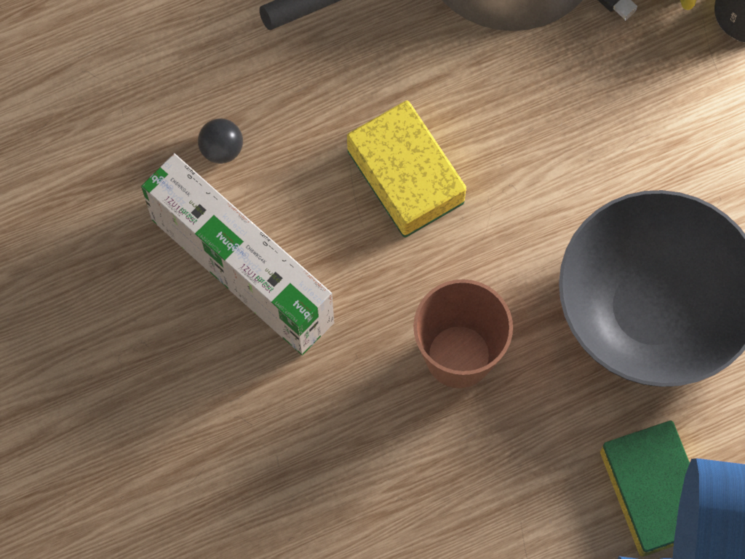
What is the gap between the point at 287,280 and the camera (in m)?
1.617

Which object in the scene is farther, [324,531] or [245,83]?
[245,83]

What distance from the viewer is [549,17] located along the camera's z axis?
5.799ft

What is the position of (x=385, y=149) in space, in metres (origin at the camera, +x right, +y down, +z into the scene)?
(0.012, -0.112, 1.704)

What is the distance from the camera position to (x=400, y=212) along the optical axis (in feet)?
5.533

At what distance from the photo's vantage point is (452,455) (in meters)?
1.661

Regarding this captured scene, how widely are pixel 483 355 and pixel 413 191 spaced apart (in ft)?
0.503

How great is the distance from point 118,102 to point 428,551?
19.20 inches

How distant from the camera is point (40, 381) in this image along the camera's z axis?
1681 mm

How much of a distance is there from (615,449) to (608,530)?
69mm

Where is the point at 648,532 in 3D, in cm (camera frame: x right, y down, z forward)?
(22.6, 20.7, 161.1)

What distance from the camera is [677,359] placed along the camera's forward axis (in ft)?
5.493

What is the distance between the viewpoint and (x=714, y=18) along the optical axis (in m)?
1.784

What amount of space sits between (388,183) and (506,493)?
0.283 m

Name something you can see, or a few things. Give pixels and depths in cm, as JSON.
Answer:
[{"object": "ball", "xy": [220, 140], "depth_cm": 170.8}, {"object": "sponge", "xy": [648, 482], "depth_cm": 162.4}]

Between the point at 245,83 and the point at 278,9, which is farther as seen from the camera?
the point at 245,83

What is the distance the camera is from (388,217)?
1726 millimetres
